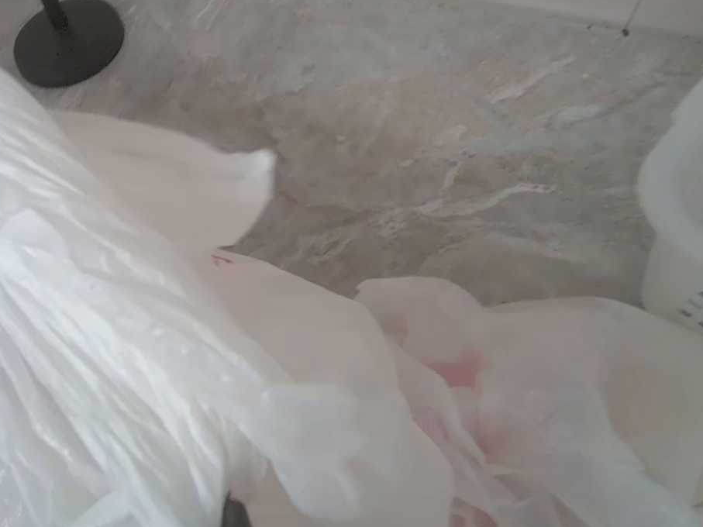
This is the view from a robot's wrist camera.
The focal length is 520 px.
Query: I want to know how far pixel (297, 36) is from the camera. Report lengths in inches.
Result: Pixel (297, 36) lies at roughly 18.9 inches from the camera.
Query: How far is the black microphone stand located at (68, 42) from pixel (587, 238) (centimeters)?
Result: Measured in 3D, the distance from the black microphone stand located at (68, 42) to pixel (587, 238) is 47.4 centimeters.
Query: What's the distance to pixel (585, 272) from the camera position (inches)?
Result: The z-distance from the camera to pixel (585, 272) is 14.8 inches.
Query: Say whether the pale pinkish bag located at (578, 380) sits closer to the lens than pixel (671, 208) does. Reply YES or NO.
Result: YES
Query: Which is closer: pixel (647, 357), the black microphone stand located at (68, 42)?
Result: Comparing pixel (647, 357) with the black microphone stand located at (68, 42), the nearer to the camera is pixel (647, 357).
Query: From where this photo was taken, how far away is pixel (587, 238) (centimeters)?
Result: Pixel (587, 238) lies at roughly 38.7 centimeters from the camera.
